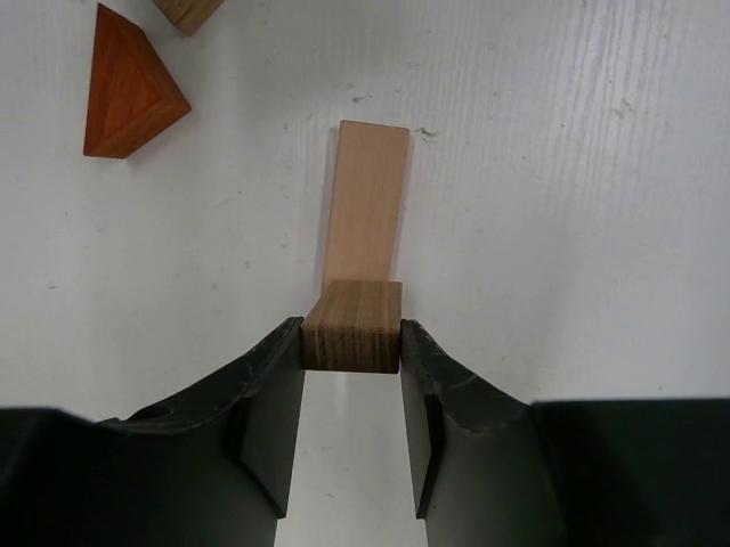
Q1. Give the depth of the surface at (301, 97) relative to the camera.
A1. About 19.9 cm

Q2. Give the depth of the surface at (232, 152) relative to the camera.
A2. About 20.5 cm

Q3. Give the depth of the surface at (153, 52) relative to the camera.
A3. About 19.3 cm

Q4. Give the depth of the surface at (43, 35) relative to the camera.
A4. About 19.9 cm

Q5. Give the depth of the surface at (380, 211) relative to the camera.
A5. About 19.4 cm

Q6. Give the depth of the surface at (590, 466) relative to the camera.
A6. About 3.1 cm

